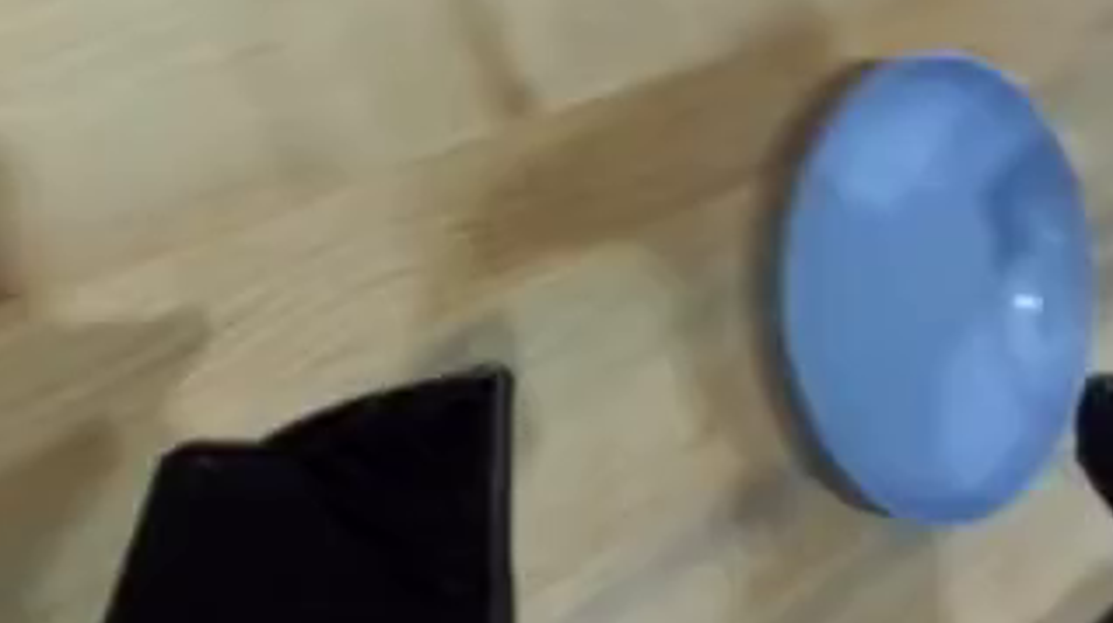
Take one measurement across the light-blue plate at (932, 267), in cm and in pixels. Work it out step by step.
Actual size ≈ 17.7 cm
Opposite edges: (934, 54), (934, 523)
Apparent size = 523 - 54 = 469 px
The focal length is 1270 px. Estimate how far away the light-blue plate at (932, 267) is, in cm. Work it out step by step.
Depth = focal length * actual size / apparent size = 1270 * 17.7 / 469 = 47.9 cm
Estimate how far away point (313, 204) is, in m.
0.353
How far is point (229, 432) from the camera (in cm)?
34.0
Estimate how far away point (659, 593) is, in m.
0.425
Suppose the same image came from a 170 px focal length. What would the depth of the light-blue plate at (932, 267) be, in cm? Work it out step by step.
Depth = focal length * actual size / apparent size = 170 * 17.7 / 469 = 6.4 cm
